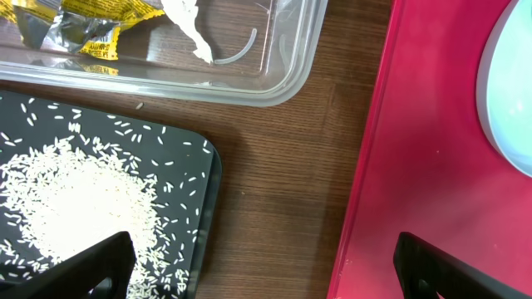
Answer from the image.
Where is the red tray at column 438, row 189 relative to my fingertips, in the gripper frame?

15.5 centimetres to the right; 6.6 centimetres down; 13.1 centimetres forward

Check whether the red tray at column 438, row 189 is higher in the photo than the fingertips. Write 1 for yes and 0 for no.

1

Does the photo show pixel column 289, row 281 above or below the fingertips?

below

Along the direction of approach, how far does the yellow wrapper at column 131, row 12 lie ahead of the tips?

12.5 centimetres

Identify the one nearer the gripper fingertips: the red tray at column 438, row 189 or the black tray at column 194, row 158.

the black tray

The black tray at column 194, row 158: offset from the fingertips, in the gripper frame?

5.6 centimetres to the left; 2.7 centimetres down; 11.9 centimetres forward

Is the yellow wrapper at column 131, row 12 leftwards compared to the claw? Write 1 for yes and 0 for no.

1

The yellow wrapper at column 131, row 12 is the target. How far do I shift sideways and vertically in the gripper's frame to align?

8.7 centimetres to the left; 7.6 centimetres up

